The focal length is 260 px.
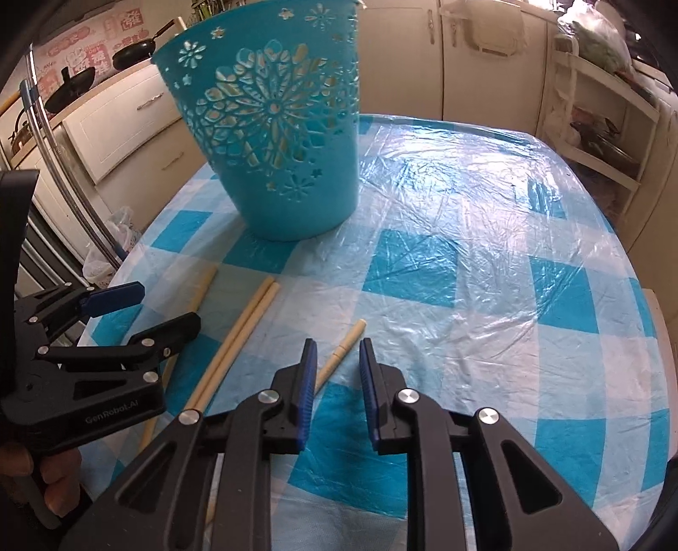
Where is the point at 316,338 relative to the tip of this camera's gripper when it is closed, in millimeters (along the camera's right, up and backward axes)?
(-13, 8, -8)

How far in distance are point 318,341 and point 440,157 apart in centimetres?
21.9

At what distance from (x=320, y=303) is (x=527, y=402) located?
128mm

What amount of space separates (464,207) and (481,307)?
0.092m

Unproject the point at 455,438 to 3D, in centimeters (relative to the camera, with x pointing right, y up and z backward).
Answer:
(3.5, -4.6, -6.2)

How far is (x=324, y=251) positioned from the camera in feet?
0.574

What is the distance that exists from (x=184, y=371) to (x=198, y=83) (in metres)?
0.161

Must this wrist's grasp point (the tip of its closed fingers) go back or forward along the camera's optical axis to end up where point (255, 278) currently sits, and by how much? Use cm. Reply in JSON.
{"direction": "forward", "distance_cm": 4.1}

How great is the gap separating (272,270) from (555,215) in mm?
241

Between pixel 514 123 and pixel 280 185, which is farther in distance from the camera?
pixel 514 123

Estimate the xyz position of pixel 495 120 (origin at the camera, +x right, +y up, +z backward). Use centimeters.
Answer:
(56.1, 58.6, -66.8)

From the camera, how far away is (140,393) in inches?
2.93

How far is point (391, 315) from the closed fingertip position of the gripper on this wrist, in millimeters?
35

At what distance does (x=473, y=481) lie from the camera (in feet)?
0.162

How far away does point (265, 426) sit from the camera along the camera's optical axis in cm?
6.8

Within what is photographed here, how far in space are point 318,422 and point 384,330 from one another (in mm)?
58

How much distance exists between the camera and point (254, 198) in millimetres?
154

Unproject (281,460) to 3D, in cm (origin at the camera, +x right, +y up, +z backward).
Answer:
(-2.7, -8.2, -9.9)

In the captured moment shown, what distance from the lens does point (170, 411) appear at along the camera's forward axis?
117mm

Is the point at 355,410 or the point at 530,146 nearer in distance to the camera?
the point at 355,410

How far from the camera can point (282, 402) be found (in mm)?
77

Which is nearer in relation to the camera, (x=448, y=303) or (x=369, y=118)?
(x=448, y=303)

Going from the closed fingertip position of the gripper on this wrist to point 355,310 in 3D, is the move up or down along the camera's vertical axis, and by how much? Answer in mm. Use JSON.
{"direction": "up", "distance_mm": 22}

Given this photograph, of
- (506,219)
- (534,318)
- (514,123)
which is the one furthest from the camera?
(514,123)

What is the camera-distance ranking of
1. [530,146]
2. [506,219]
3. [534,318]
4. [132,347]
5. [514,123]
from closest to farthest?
1. [132,347]
2. [534,318]
3. [506,219]
4. [530,146]
5. [514,123]

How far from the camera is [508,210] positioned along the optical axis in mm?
175

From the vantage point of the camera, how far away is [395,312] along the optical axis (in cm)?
14.0
